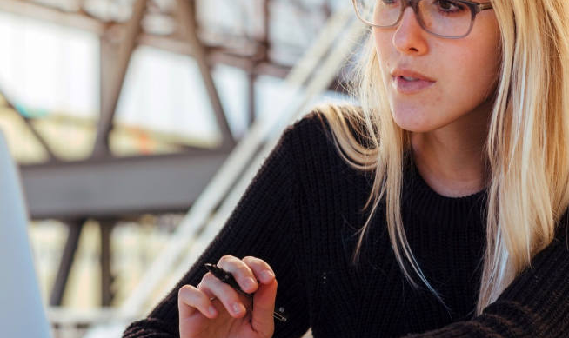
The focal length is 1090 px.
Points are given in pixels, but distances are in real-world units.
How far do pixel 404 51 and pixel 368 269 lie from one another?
0.29 metres

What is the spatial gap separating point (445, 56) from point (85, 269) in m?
14.0

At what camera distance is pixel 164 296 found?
1.28 m

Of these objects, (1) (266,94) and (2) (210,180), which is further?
(1) (266,94)

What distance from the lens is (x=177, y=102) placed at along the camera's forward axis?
1023 cm

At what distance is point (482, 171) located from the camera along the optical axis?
4.22 ft

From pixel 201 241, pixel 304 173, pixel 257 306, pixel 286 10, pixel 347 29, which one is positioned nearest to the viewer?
pixel 257 306

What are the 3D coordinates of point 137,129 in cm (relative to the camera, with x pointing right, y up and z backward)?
(-137, 37, -1026)

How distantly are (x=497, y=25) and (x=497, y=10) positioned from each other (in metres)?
0.03

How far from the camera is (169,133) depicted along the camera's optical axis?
10310mm

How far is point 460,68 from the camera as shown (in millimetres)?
1165

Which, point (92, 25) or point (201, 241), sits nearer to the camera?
point (201, 241)

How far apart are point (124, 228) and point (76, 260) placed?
207 cm

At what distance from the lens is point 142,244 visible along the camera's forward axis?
12.1 meters

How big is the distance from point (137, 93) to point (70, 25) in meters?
1.00

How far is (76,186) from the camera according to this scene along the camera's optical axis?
874cm

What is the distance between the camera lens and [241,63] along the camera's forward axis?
31.4 ft

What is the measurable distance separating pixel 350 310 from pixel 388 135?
22 cm

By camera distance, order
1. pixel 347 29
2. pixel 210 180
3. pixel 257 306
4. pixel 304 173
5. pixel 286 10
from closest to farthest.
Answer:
pixel 257 306 < pixel 304 173 < pixel 347 29 < pixel 210 180 < pixel 286 10

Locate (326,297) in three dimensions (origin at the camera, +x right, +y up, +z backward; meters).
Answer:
(0.05, -0.16, -1.34)

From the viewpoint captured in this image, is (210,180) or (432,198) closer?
(432,198)

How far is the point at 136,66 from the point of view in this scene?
10.2 m

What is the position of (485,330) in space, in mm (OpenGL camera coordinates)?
(162, -131, -866)
